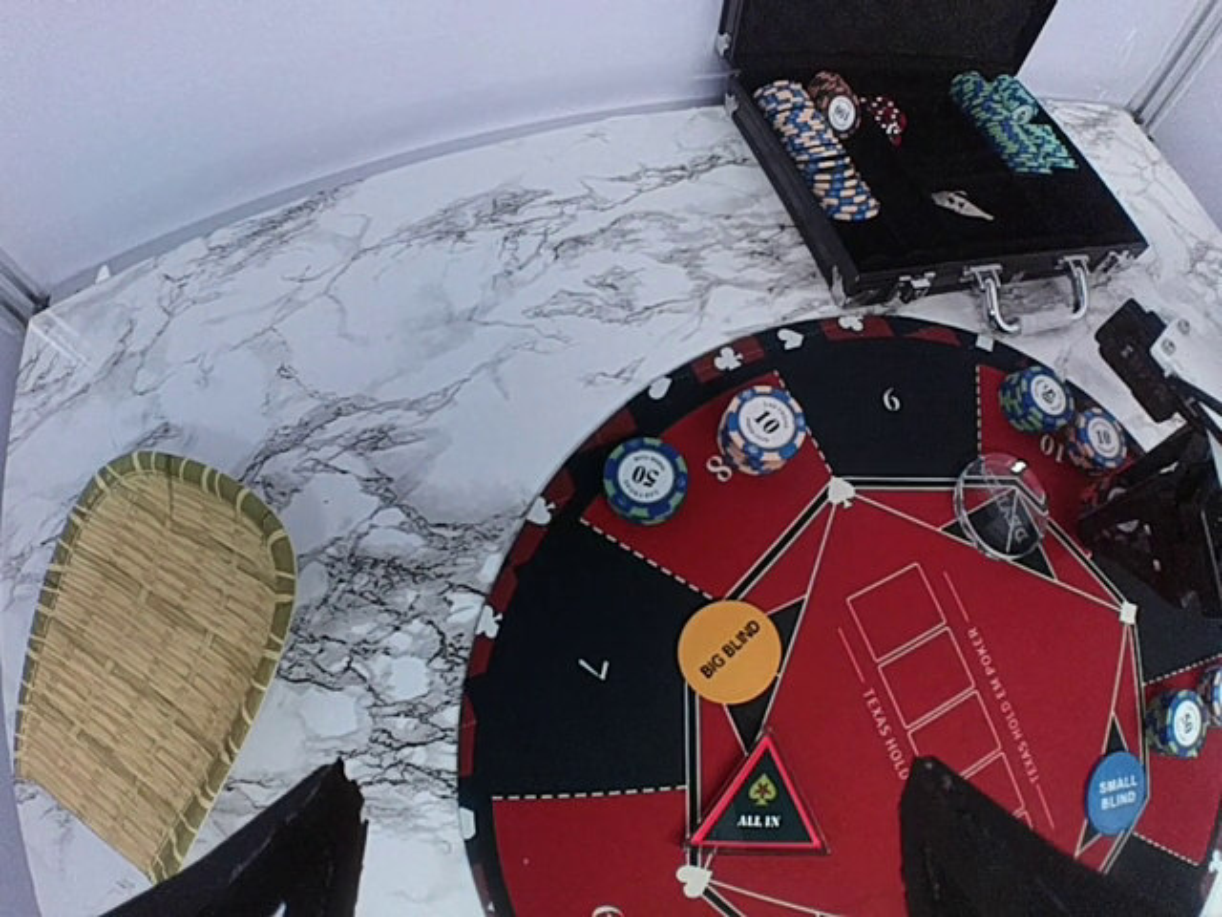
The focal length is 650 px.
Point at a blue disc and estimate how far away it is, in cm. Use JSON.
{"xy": [1117, 778], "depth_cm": 25.8}
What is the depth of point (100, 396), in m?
0.337
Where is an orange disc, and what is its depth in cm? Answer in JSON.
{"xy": [728, 640], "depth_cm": 29.0}
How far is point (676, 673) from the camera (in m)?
0.288
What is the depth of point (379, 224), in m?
0.386
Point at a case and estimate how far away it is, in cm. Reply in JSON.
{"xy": [902, 48], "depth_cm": 41.0}
